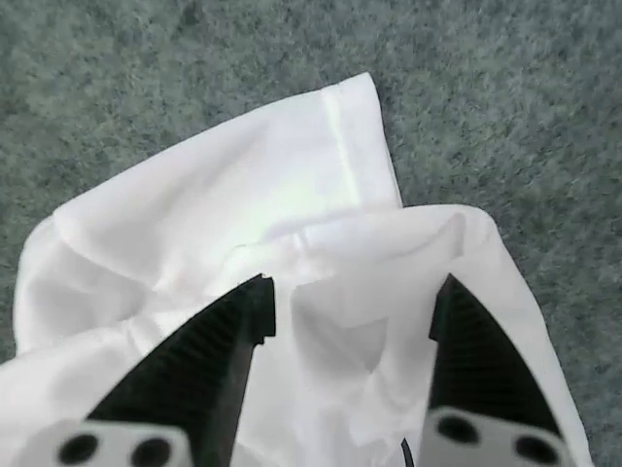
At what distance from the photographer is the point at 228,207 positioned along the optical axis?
0.498 feet

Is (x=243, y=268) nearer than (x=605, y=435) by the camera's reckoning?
Yes

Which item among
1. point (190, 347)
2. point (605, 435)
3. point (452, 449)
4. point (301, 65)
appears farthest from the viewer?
point (605, 435)

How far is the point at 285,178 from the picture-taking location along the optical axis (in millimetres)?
148

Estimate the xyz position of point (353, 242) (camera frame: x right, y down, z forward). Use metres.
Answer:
(0.016, 0.005, 0.148)

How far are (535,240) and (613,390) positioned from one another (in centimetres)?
8.2

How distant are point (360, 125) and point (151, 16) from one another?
2.96 inches

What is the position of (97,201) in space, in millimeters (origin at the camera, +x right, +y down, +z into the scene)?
(-67, -8, 144)

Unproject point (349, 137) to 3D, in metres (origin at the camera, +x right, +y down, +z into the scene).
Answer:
(0.015, -0.030, 0.149)

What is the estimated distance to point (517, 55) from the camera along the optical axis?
14.0 centimetres

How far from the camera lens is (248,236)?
15.4cm

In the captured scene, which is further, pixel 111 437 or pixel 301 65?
pixel 301 65

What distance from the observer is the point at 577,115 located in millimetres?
146

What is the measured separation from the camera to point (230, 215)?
0.15 metres

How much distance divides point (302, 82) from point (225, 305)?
7.6 centimetres

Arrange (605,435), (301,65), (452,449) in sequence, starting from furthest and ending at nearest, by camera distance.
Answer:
(605,435), (301,65), (452,449)

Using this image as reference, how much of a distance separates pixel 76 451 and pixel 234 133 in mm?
102

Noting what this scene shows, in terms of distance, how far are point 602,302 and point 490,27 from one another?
0.11 metres

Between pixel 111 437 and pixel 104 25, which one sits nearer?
pixel 111 437

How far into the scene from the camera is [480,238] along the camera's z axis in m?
0.14

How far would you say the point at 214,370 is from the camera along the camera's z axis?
0.311 ft

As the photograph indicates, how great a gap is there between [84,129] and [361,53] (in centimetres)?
9.9

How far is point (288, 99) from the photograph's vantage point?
14.5 cm
